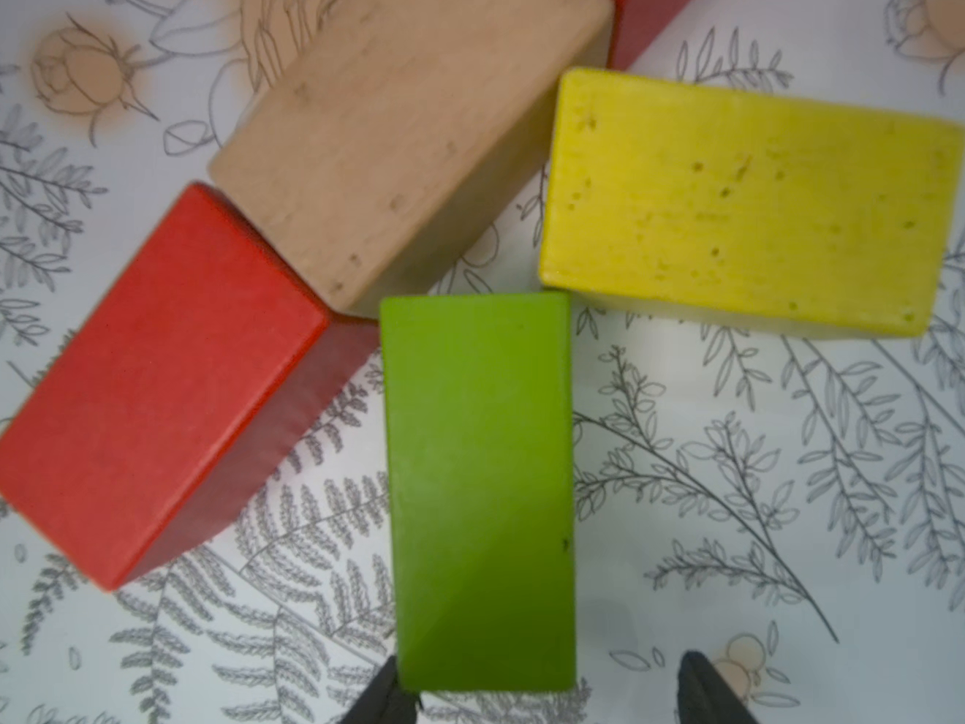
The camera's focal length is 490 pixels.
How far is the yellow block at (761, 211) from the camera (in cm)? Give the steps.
True size ≈ 6.0 cm
Edge pixels: (548, 181), (948, 238)
Apparent size = √((948 - 548)² + (238 - 181)²) = 404 px
Depth = focal length · true size / apparent size = 490 · 6.0 / 404 = 7.3 cm
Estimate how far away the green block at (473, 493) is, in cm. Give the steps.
True size ≈ 2.9 cm
Edge pixels: (388, 495), (573, 492)
Apparent size = √((573 - 388)² + (495 - 492)²) = 185 px
Depth = focal length · true size / apparent size = 490 · 2.9 / 185 = 7.7 cm
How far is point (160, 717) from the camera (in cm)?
11.6
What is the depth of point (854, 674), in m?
0.11
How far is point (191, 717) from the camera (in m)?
0.12
